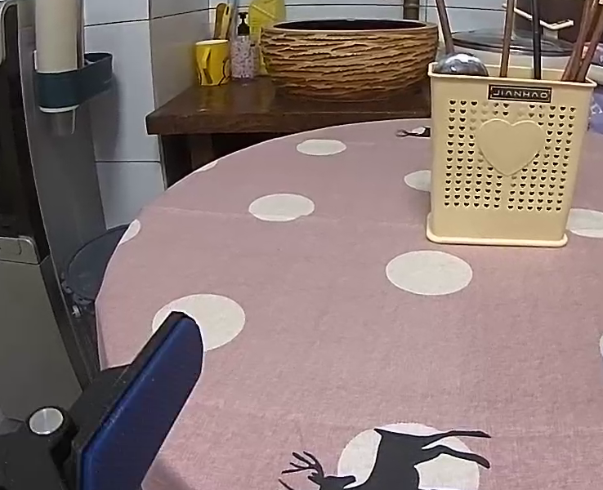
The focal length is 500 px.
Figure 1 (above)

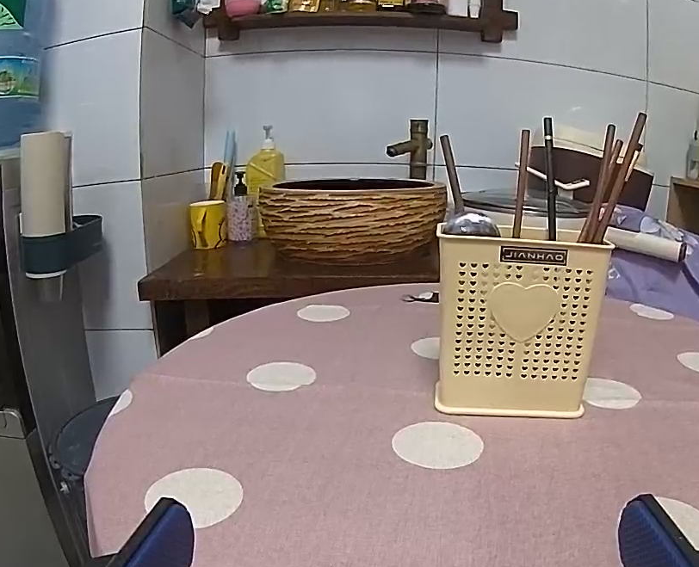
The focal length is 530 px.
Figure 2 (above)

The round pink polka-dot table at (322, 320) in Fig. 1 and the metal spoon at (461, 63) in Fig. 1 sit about 233 mm from each other.
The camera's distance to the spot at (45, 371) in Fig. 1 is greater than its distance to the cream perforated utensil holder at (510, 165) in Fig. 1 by 592 mm.
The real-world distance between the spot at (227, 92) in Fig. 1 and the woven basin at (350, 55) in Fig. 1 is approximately 334 mm.
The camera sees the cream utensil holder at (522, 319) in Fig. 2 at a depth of 408 mm.
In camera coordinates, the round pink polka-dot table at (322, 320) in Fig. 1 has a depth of 363 mm.
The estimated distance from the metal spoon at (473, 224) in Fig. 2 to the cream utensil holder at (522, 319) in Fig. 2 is 85 mm.
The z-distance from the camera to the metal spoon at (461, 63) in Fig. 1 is 376 mm.
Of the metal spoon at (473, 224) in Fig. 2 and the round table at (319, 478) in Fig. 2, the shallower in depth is the round table.
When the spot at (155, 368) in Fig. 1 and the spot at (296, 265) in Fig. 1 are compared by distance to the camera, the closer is the spot at (155, 368) in Fig. 1.
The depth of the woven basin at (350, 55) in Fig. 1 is 869 mm.
